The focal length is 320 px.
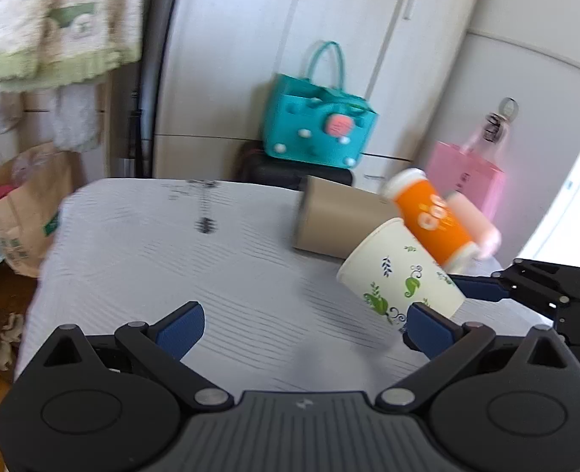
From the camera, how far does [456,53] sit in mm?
978

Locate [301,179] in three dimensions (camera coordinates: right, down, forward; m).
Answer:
(0.032, -0.157, 0.878)

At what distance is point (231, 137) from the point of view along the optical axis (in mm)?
963

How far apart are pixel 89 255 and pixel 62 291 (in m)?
0.046

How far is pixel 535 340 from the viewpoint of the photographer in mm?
68

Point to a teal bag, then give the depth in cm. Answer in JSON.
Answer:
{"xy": [320, 125], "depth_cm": 81.3}

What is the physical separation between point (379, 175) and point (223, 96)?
2.378 feet

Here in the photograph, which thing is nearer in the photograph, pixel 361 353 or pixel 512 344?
pixel 512 344

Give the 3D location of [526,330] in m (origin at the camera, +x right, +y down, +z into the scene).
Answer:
(0.312, 0.128, 0.321)

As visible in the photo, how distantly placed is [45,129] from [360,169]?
3.967ft

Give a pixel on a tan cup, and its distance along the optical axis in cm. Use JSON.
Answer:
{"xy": [341, 223], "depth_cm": 29.7}

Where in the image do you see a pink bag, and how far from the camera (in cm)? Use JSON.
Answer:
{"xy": [469, 180], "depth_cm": 92.4}

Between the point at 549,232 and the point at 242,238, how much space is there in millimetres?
964

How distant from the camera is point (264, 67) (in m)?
0.846

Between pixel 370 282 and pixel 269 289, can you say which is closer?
pixel 370 282

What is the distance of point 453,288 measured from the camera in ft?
0.641

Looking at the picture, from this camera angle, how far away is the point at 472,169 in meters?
0.911

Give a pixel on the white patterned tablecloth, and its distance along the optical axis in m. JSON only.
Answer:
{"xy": [171, 257], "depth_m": 0.275}

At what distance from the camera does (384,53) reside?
914 millimetres

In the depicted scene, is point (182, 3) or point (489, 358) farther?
point (182, 3)

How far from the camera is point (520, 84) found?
75.5cm
